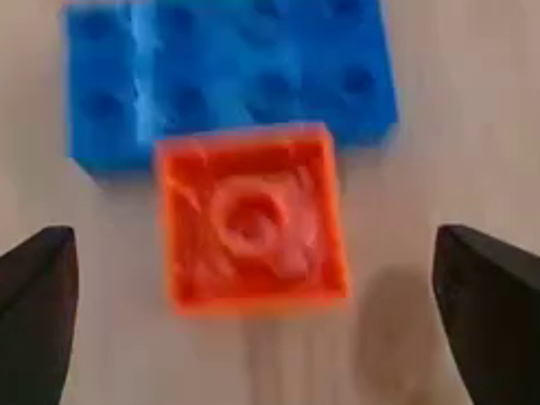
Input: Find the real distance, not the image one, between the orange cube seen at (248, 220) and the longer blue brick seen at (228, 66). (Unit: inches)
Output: Straight line: 1 in.
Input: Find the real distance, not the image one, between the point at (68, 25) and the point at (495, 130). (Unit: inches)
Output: Straight line: 4 in.
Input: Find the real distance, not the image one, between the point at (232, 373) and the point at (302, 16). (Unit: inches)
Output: Straight line: 3 in.
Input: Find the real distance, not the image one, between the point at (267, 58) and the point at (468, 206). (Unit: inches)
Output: Straight line: 2 in.
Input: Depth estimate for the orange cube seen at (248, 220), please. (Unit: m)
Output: That's 0.13 m.
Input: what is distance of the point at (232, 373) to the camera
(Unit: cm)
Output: 15 cm.
